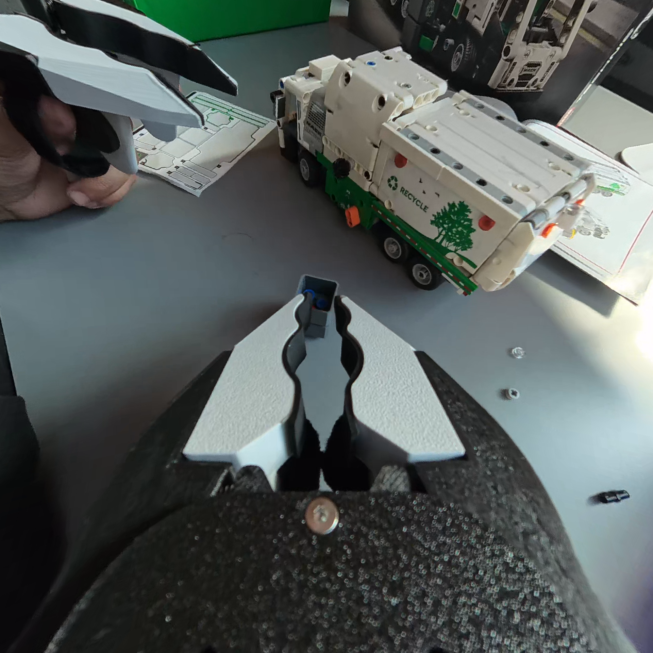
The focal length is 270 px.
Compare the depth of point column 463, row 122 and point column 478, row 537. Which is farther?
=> point column 463, row 122
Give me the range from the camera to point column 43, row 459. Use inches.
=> 6.0 inches
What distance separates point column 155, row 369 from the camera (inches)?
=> 7.0 inches
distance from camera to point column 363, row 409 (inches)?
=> 2.9 inches
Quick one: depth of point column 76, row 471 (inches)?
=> 5.9 inches
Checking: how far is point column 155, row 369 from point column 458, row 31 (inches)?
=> 19.7 inches
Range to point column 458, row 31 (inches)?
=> 13.2 inches
